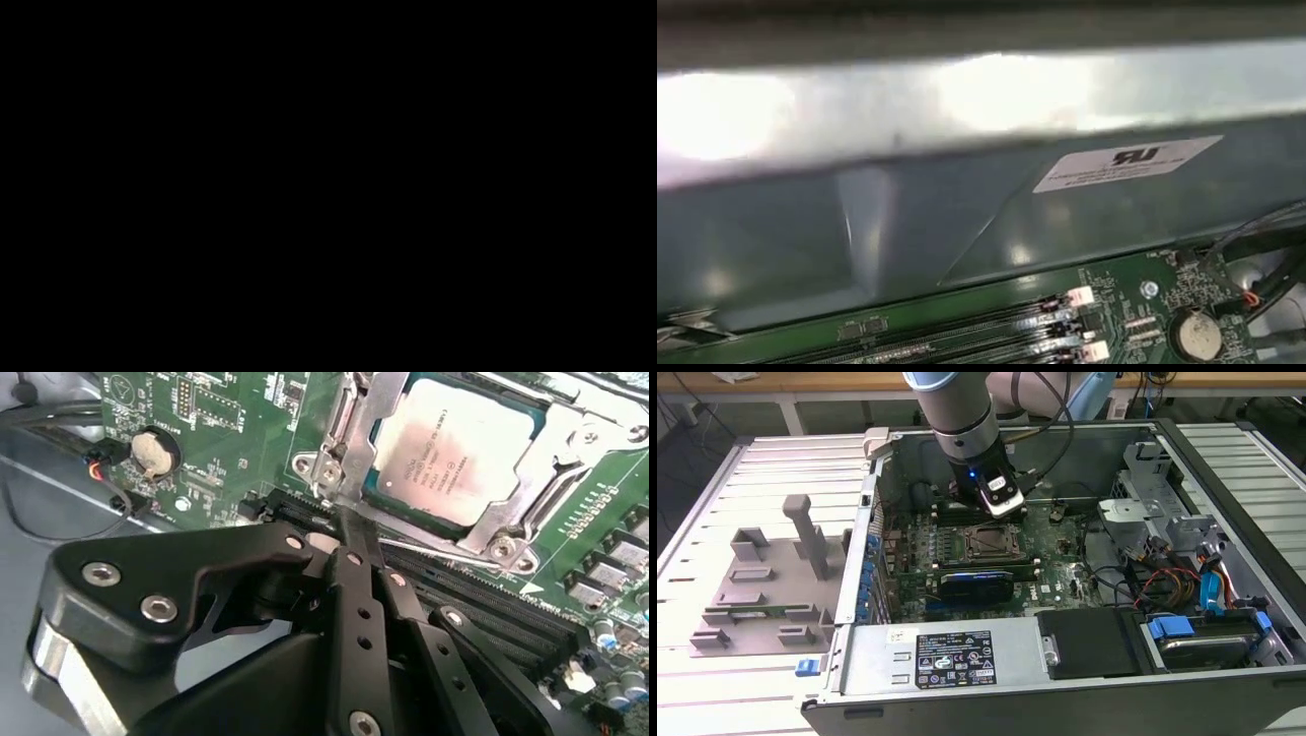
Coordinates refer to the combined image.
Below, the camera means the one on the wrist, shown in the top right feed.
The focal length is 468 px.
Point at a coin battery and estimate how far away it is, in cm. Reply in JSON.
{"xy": [1198, 332], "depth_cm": 19.5}
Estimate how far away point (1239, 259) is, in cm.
23.4
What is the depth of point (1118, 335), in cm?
19.3
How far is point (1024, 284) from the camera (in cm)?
18.6
